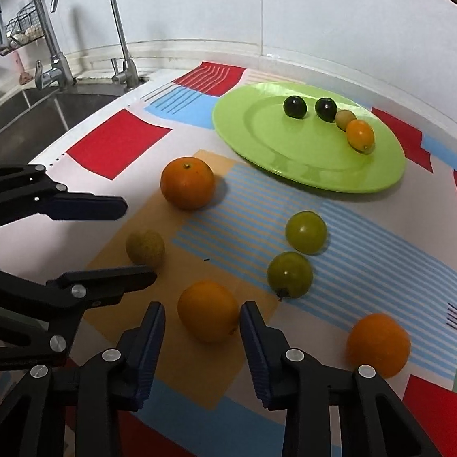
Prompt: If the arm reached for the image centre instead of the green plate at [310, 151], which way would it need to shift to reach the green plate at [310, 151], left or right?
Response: right

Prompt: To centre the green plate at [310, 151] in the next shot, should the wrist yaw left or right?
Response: right

